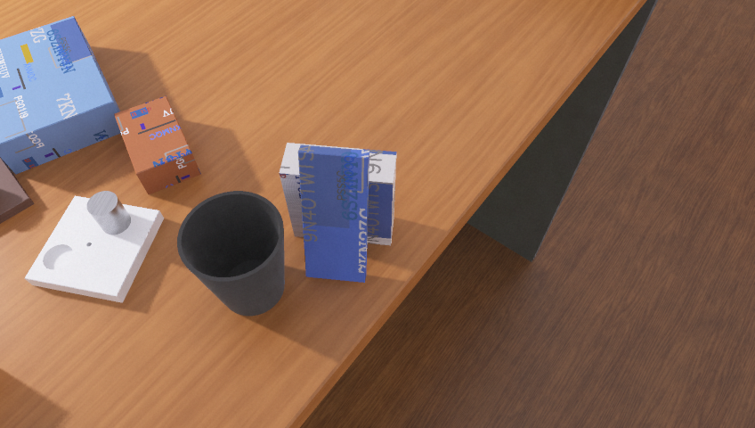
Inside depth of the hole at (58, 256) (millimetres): 5mm
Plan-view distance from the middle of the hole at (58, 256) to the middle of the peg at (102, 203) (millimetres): 54mm
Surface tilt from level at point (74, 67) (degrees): 0°
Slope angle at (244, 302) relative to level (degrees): 82°
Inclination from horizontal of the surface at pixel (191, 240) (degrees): 82°
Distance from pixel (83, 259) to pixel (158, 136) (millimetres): 129mm
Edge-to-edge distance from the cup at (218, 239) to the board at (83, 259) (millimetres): 74mm
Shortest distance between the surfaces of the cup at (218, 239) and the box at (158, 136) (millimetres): 104mm
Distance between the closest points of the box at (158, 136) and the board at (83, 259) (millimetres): 21mm
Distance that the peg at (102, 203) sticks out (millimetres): 31mm
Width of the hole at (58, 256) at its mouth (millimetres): 25mm
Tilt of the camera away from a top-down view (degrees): 33°
